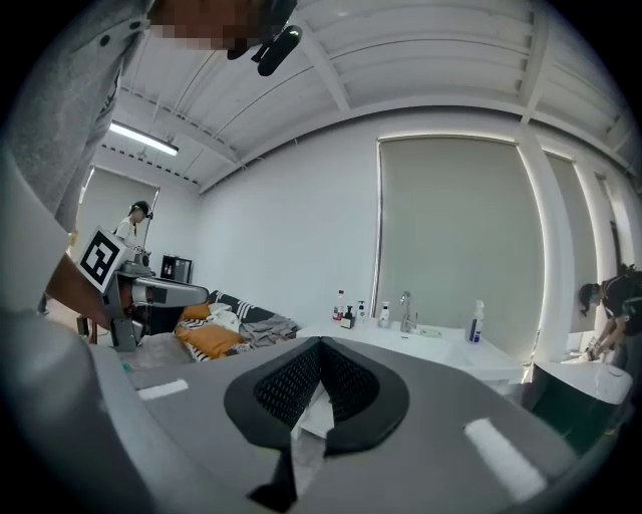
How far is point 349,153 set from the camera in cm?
130.1

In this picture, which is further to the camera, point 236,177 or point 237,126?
point 236,177

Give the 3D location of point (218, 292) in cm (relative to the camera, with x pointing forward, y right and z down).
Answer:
(184.9, -144.1, 47.6)

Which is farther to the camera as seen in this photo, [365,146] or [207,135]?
[207,135]

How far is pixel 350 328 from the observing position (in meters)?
0.882

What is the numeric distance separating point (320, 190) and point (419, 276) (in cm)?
115.3

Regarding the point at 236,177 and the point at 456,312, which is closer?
the point at 456,312

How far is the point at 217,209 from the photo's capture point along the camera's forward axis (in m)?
2.364

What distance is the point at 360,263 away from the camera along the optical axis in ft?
3.670

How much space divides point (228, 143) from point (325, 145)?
159.6 cm

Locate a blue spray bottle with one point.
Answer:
[476, 324]

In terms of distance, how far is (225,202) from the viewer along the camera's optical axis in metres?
2.255

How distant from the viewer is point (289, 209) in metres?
1.524

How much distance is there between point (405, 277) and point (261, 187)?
1963 mm

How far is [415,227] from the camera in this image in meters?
1.098

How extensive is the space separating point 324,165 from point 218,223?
1.998m

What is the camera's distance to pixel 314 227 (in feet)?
4.425

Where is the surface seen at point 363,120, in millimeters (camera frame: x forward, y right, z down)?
(1283, 454, -1492)
